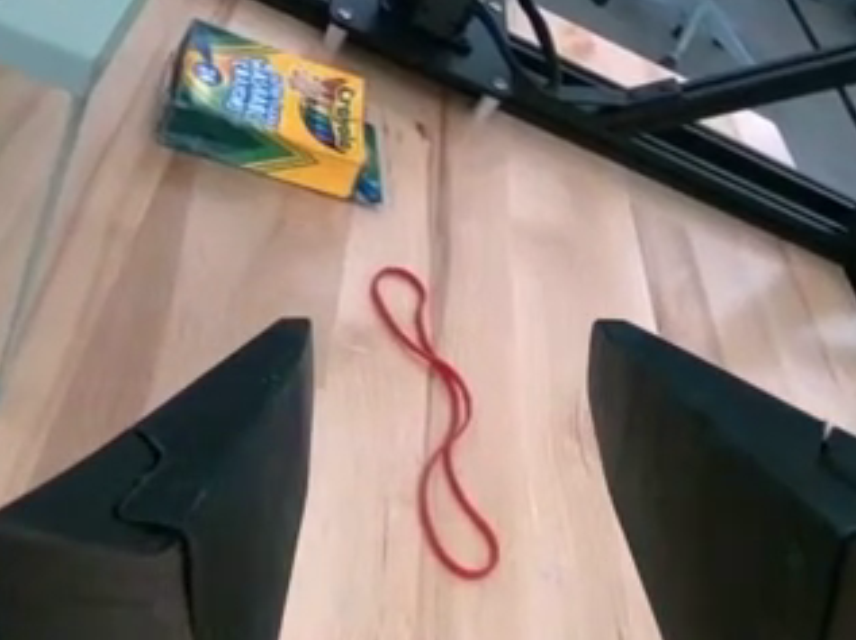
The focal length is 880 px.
<question>Estimate depth: the box located at (265, 109).</question>
<answer>~43.4 cm</answer>
<question>Whats the length of the box located at (265, 109)</question>
<answer>~10.4 cm</answer>
